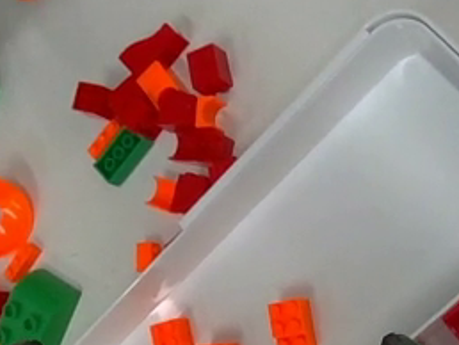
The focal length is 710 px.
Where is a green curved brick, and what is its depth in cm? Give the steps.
Pixel: (41, 306)
Endpoints: (8, 303), (67, 327)
Apparent size = √((67 - 8)² + (327 - 303)²) = 64 px
True size ≈ 3.4 cm
Distance from the camera = focal length × true size / apparent size = 710 × 3.4 / 64 = 37.7 cm
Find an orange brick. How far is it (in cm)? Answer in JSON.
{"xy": [290, 319], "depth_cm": 31.8}
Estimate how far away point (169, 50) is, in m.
0.366
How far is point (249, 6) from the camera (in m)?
0.359
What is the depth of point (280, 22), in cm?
35.0
